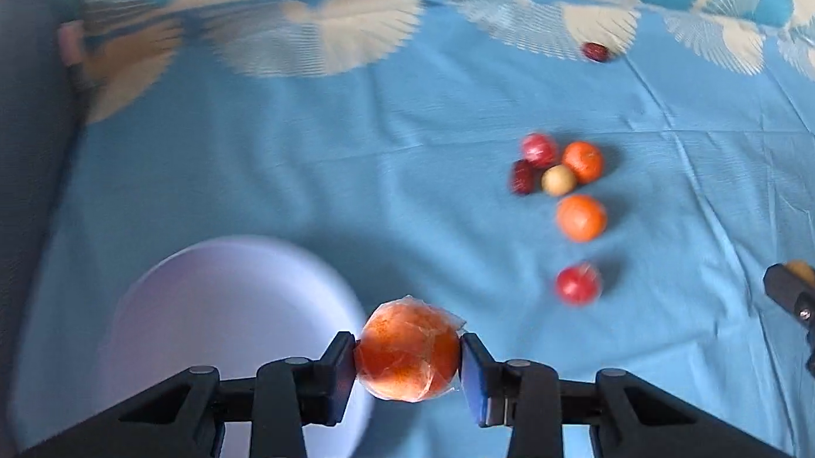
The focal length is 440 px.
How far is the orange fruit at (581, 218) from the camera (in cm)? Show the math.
Actual size ≈ 3.9 cm
Edges: (570, 195), (592, 239)
Size in the image = √((592 − 570)² + (239 − 195)²) = 49 px
Distance from the camera = focal length × actual size ÷ size in the image = 440 × 3.9 ÷ 49 = 35.0 cm
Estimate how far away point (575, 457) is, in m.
0.252
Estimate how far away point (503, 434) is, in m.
0.270
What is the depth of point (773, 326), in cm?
30.2
